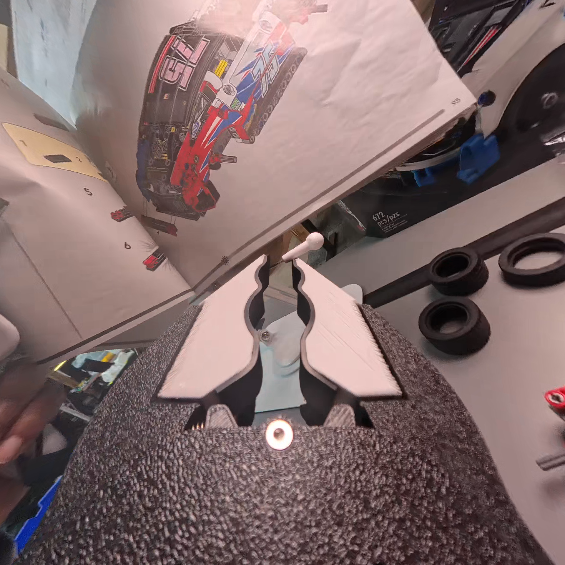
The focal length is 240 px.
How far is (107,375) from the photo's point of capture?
2.29 meters

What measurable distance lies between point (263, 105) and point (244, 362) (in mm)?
150

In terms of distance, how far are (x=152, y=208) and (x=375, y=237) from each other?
32.2 centimetres

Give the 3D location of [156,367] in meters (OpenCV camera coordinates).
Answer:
(-0.038, 0.025, 0.070)

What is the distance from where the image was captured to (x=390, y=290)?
0.936 ft

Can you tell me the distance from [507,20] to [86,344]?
1.232 feet

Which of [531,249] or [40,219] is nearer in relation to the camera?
[40,219]

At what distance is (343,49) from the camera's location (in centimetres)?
12.4

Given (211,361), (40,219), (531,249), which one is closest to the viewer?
(211,361)

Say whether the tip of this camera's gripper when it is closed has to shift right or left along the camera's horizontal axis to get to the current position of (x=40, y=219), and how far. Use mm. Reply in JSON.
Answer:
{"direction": "left", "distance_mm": 133}

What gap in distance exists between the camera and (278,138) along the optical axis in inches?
5.70

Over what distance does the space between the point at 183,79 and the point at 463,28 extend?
225 mm

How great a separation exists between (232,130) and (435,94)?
11.3cm

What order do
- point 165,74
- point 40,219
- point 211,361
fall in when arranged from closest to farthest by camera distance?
point 211,361
point 40,219
point 165,74

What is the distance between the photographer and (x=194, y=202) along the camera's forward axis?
0.573 ft

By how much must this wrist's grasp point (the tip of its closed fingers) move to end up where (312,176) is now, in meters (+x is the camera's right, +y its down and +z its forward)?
(0.018, -0.049, -0.010)

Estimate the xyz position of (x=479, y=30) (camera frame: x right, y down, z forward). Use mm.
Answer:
(157, -201, 189)

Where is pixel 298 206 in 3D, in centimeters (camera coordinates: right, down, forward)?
(1.0, -4.8, 14.9)

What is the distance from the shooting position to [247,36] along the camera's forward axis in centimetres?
13.9

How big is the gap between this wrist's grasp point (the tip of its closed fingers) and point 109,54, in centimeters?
19.4

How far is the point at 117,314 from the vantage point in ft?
0.48

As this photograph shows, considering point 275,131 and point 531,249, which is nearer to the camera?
point 275,131

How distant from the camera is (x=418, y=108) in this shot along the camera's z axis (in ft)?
0.39

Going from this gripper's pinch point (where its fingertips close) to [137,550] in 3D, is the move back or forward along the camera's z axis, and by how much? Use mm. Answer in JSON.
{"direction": "back", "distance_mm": 115}

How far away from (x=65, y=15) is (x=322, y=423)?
0.45m

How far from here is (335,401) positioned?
0.221ft

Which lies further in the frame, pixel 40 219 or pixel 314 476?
pixel 40 219
